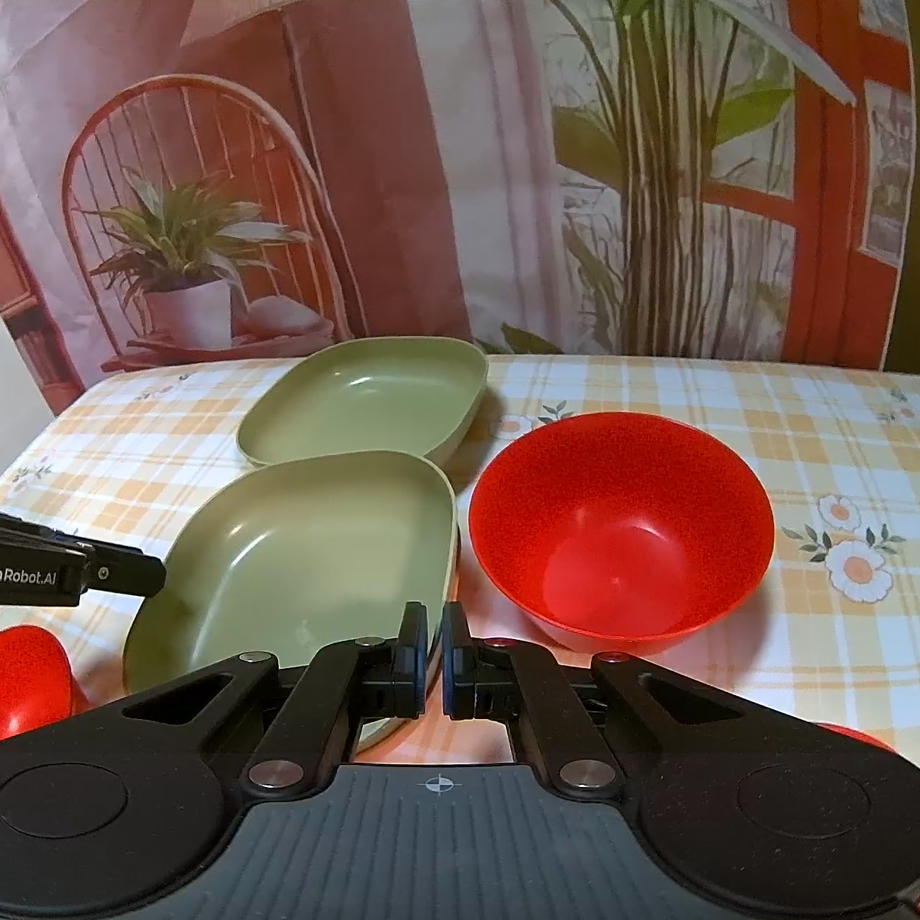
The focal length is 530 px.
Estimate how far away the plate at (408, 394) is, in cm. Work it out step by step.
Physical size ≈ 15.2 cm
Edge pixels: (257, 401), (479, 400)
Size in pixels = √((479 − 257)² + (401 − 400)²) = 222 px
Depth = focal length × physical size / size in pixels = 530 × 15.2 / 222 = 36.3 cm
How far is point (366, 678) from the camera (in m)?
0.09
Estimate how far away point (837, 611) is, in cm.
18.6
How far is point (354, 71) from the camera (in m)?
0.32
